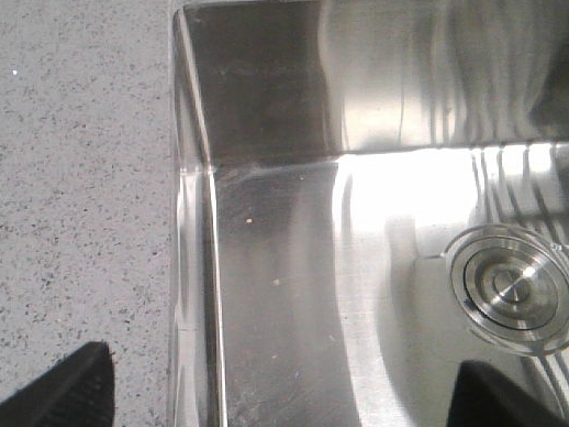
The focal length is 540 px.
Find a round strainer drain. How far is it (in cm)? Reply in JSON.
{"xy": [510, 277], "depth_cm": 51.1}
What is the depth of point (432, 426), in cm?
44.0
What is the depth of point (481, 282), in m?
0.508
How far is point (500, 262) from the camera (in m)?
0.519
